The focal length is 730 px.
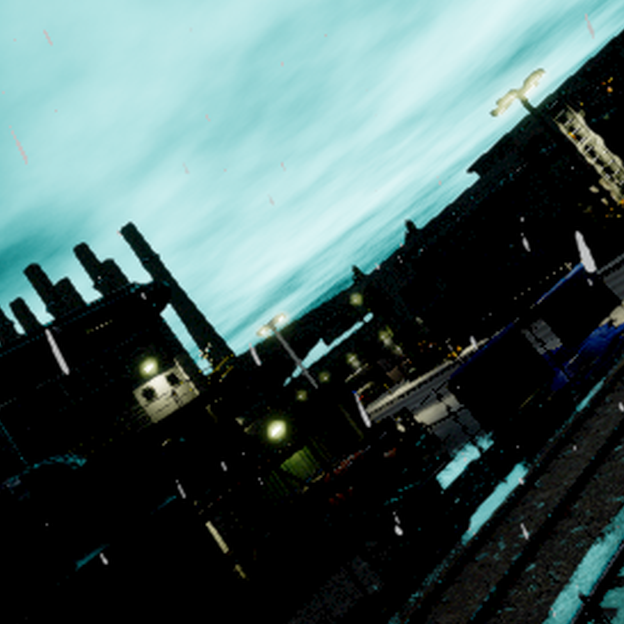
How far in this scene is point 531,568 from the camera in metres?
14.5

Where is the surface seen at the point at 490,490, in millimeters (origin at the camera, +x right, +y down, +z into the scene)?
(4699, 4989, 21368)

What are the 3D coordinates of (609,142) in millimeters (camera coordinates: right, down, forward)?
(24218, -14168, 67492)

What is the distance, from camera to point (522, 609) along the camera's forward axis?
43.4ft

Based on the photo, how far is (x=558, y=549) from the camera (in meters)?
14.6

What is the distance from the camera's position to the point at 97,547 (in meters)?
9.82

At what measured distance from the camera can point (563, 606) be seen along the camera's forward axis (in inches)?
494

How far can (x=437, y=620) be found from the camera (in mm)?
14898

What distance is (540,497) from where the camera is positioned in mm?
18014

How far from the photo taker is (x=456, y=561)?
1770 cm

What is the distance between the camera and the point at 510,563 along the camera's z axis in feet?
50.4
